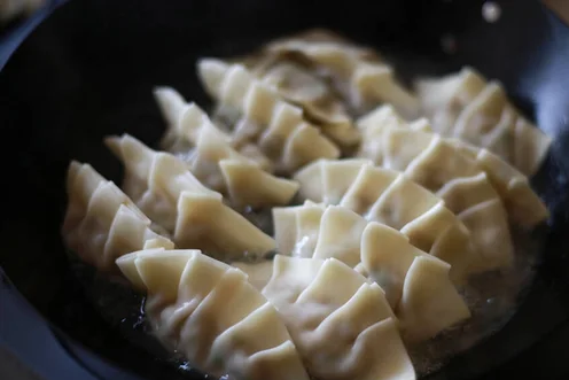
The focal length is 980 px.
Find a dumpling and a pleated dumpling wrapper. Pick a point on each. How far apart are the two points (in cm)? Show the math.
Dumpling: at (386, 268), depth ~ 38.0 cm
Pleated dumpling wrapper: at (216, 320), depth ~ 36.1 cm
Difference in the image plane ~ 6.6 cm
Depth difference = 38.0 - 36.1 = 1.9 cm
Total distance = sqrt(difference in the image plane**2 + depth difference**2) = sqrt(6.6**2 + 1.9**2) = 6.9 cm
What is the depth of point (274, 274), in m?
0.38
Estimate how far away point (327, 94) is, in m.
0.47
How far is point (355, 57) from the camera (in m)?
0.49
